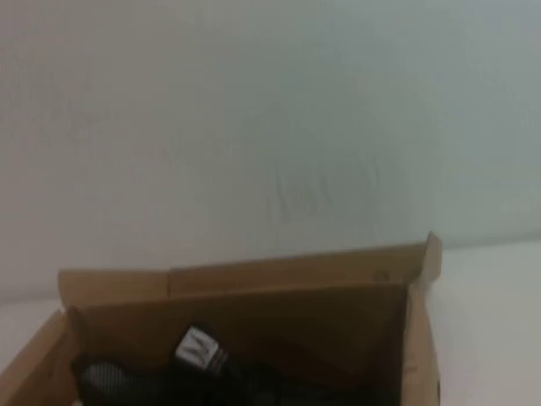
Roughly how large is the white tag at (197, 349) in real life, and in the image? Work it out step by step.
Actual size ≈ 2.7 cm
Edge pixels: (182, 340), (212, 358)
Apparent size = √((212 - 182)² + (358 - 340)²) = 35 px
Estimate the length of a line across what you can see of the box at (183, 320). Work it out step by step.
Actual size ≈ 32.5 cm
Edge pixels: (48, 320), (428, 320)
Apparent size = 428 - 48 = 380 px
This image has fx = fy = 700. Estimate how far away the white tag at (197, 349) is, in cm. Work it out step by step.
Depth = focal length · actual size / apparent size = 700 · 2.7 / 35 = 54.0 cm
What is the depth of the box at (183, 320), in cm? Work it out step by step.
Depth = focal length · actual size / apparent size = 700 · 32.5 / 380 = 59.9 cm
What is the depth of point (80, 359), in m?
0.562
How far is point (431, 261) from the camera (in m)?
0.622
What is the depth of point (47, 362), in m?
0.566
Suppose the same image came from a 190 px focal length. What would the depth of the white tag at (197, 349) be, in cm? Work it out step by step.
Depth = focal length · actual size / apparent size = 190 · 2.7 / 35 = 14.7 cm
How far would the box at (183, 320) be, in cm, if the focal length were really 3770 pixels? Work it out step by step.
Depth = focal length · actual size / apparent size = 3770 · 32.5 / 380 = 322.4 cm
